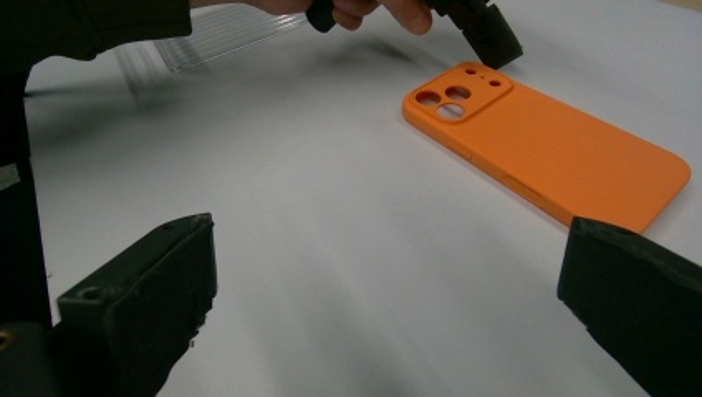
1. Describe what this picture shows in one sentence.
An orange phone case with camera cutouts lies on a white surface between two dark gripper jaws, with a person's hand holding a black object and a piece of clear ridged plastic behind.
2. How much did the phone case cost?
Can't tell from the photo.
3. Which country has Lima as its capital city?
Lima is the capital of Peru.
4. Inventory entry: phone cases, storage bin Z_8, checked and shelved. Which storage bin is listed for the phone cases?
Z_8
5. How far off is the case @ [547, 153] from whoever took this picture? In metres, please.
0.204
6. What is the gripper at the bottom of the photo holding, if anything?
The gripper is open and isn't holding anything.
